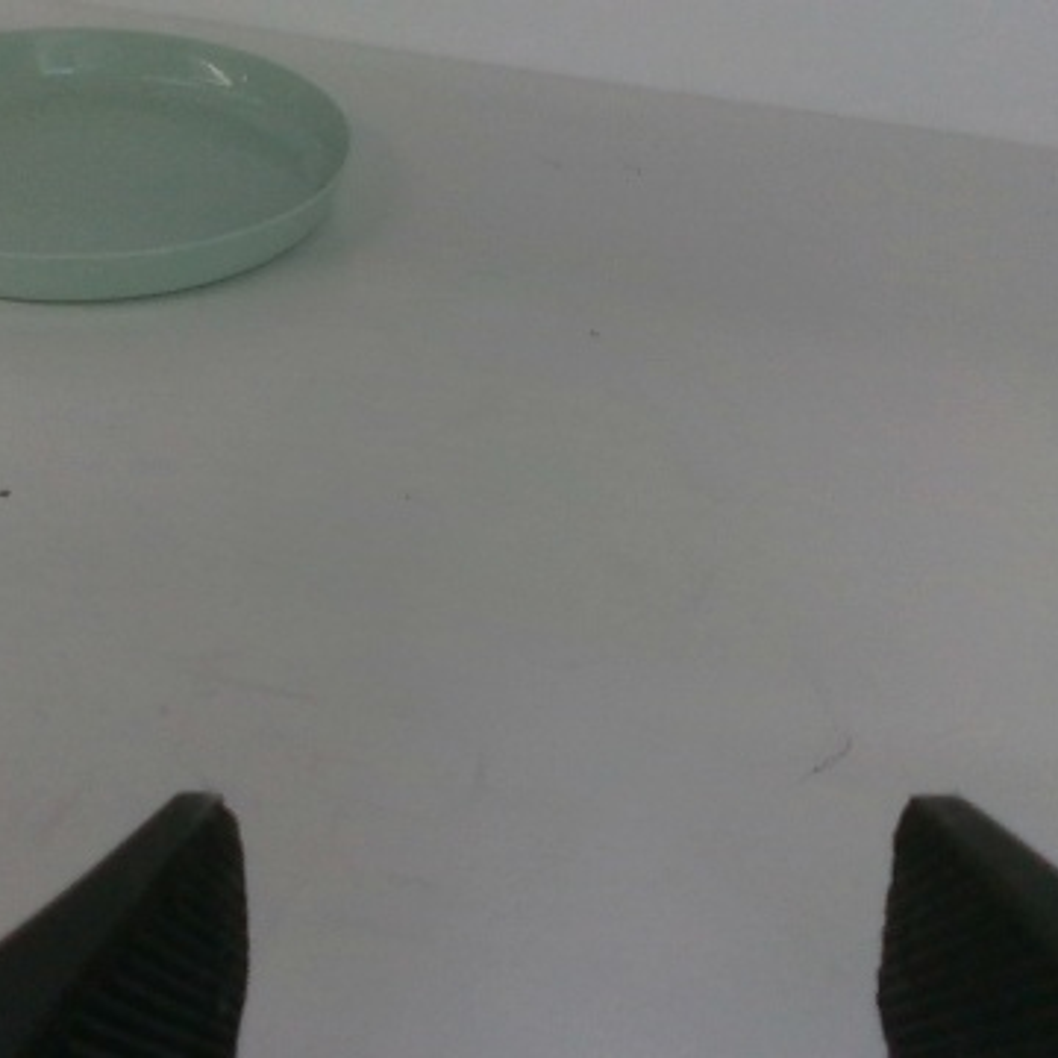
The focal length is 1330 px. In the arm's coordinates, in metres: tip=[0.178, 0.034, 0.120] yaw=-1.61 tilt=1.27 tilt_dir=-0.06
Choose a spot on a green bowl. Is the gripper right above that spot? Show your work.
Green bowl: at (69, 163)
Spot straight below the gripper: below the picture
Offset right in the picture ~ -0.159 m
Offset up in the picture ~ 0.383 m
Picture right, in the arm's axes = (cos(yaw), sin(yaw)) = (cos(-1.61), sin(-1.61)) = (-0.039, -0.999)
Picture up, in the arm's axes = (-sin(yaw), cos(yaw)) = (0.999, -0.039)
Move = offset right * picture right + offset up * picture up = -0.159 * (-0.039, -0.999) + 0.383 * (0.999, -0.039) = (0.389, 0.144) m
Goal = tip + move = (0.178, 0.034) + (0.389, 0.144) = (0.567, 0.178) m
Length of the move = sqrt(0.389**2 + 0.144**2) = 0.415 m
Lined up (within 0.02 m)? 0.415 >= 0.02, so no
